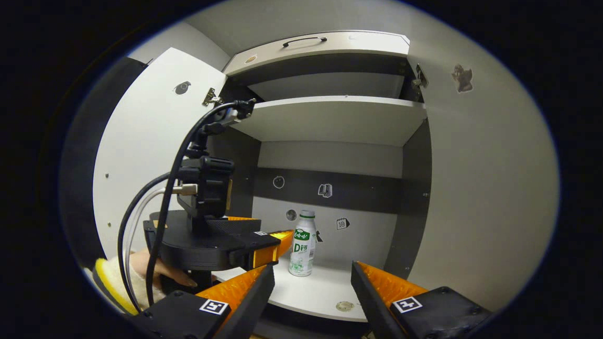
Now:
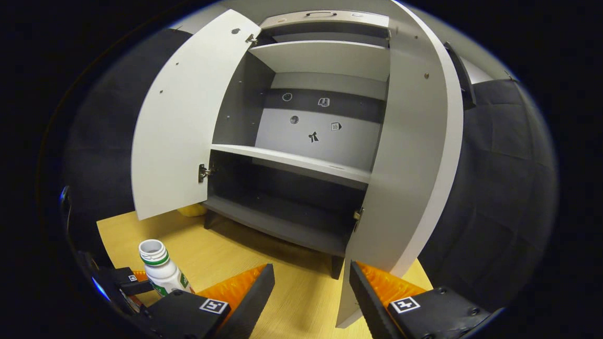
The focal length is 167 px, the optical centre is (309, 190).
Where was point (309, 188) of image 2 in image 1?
hidden
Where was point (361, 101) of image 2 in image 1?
[374, 185]
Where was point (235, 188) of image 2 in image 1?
hidden
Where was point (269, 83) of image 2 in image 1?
[254, 159]
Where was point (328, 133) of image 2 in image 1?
[334, 233]
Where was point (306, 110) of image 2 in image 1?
[304, 202]
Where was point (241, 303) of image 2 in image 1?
on the gripper
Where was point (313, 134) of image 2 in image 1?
[315, 234]
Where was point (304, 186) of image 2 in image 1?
hidden
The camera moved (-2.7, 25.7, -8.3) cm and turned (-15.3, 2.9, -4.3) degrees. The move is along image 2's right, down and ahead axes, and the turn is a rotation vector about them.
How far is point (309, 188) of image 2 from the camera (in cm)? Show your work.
In image 1: hidden, so can't triangulate
Depth by eye ~ 63.3 cm
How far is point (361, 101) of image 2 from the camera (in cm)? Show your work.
In image 1: (374, 185)
Lens distortion: too large to triangulate
Depth by eye ~ 52.4 cm
